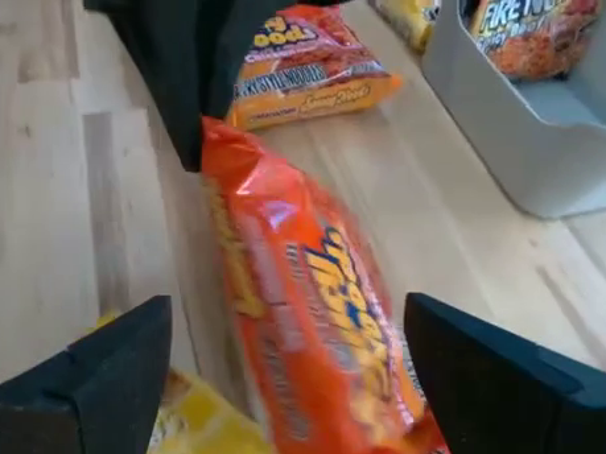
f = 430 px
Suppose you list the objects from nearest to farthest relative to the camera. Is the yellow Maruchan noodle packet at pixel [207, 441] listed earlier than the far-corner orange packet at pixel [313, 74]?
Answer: yes
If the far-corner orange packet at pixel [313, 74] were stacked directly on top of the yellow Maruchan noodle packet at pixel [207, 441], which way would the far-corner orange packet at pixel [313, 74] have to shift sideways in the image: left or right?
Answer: left
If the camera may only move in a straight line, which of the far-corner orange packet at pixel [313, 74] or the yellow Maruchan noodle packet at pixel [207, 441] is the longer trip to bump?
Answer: the far-corner orange packet
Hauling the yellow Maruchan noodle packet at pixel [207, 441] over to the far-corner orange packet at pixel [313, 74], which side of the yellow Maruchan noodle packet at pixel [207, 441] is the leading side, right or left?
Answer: right
